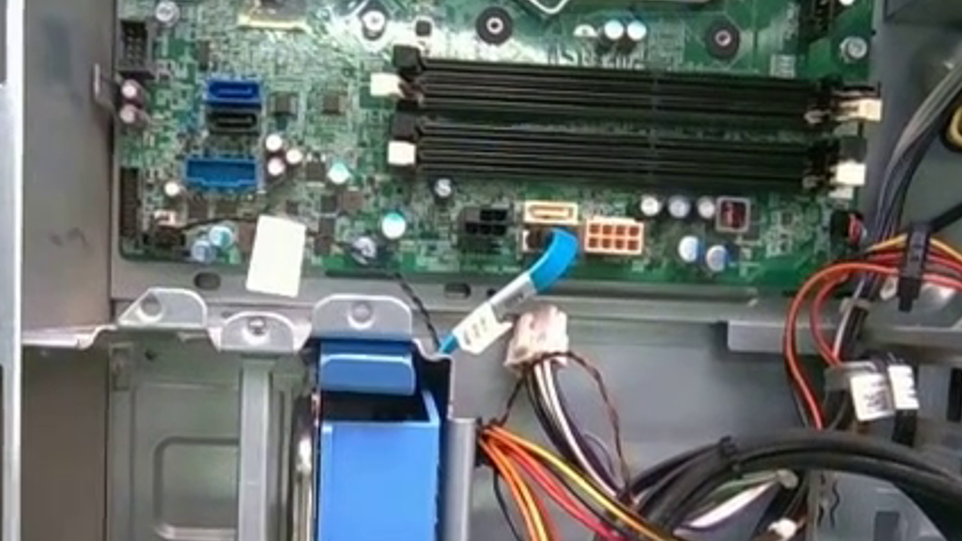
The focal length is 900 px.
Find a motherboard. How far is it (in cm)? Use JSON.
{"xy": [435, 44], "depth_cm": 29.5}
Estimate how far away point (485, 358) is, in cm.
31.3
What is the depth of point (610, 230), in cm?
29.3
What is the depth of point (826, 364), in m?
0.31
